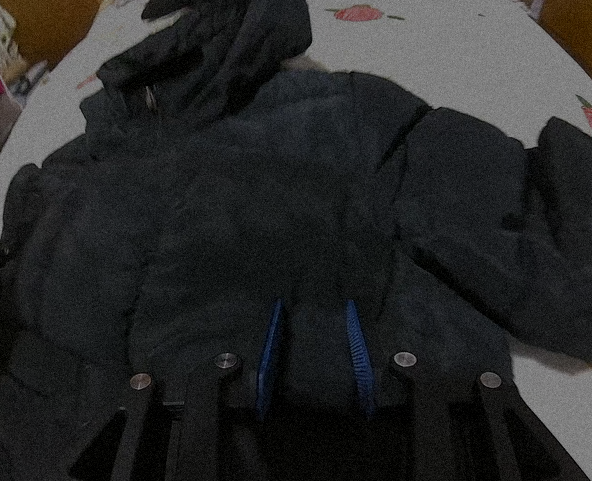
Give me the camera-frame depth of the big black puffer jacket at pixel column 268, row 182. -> approx. 158 millimetres
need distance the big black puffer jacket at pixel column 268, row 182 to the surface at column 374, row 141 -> approx. 69 millimetres
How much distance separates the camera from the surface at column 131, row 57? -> approx. 283 millimetres
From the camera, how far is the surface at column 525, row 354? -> approx. 113 millimetres
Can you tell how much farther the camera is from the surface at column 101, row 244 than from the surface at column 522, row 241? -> approx. 54 millimetres
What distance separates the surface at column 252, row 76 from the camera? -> approx. 194 millimetres
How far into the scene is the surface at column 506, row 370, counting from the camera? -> approx. 93 millimetres
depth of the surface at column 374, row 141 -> approx. 160 millimetres
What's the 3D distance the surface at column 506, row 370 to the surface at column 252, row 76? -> approx. 247 millimetres
